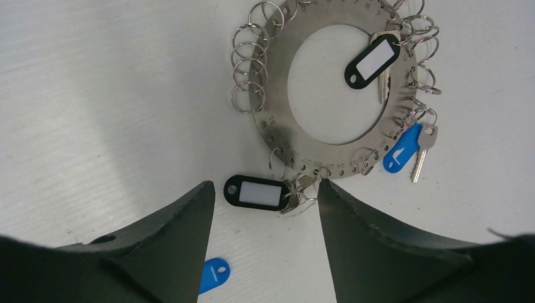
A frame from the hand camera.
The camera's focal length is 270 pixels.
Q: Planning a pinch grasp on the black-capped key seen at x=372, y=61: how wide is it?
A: 2.2 cm
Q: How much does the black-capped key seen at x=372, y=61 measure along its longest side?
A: 5.1 cm
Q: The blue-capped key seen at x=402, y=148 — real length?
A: 4.8 cm
